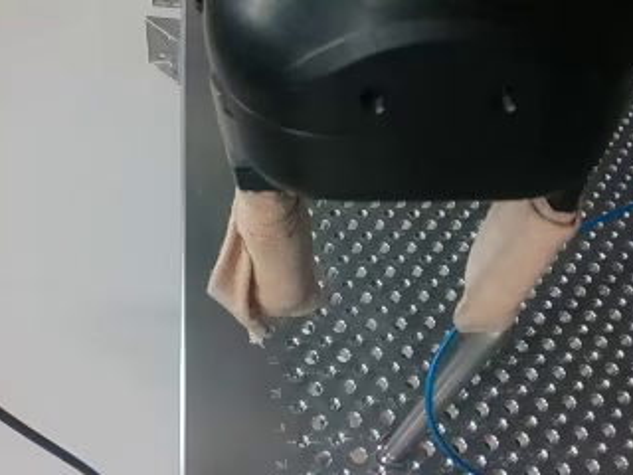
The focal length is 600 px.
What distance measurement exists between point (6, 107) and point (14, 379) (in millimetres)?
226

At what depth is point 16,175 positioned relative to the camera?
436 mm

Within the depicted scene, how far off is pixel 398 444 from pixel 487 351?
0.385 feet

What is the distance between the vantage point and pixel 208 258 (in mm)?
394

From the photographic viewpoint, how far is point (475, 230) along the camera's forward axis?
17.31 inches

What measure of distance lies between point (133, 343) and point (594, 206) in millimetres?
362

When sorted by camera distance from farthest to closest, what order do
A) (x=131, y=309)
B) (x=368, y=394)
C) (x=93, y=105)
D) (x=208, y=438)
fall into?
(x=93, y=105)
(x=131, y=309)
(x=368, y=394)
(x=208, y=438)

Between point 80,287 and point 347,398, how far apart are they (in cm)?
18.1

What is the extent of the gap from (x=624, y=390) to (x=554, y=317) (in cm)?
6.3

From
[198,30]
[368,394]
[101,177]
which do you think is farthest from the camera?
[198,30]

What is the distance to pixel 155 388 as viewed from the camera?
0.348 meters

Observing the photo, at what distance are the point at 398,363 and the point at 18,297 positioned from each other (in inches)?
9.22

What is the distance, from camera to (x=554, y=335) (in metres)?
0.394

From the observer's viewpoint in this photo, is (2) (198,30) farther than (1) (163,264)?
Yes

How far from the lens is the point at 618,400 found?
1.242 feet

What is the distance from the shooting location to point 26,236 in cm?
40.7

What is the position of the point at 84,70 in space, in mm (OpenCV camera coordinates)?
(-189, -136, 512)

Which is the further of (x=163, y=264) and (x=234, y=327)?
(x=163, y=264)

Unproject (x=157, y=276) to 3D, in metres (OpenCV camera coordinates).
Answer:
(-0.103, 0.025, 0.397)

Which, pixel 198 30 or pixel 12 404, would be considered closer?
pixel 12 404

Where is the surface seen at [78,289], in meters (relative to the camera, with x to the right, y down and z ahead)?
(-0.148, 0.033, 0.387)

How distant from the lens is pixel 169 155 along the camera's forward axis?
461mm

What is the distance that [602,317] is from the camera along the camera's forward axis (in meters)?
0.410
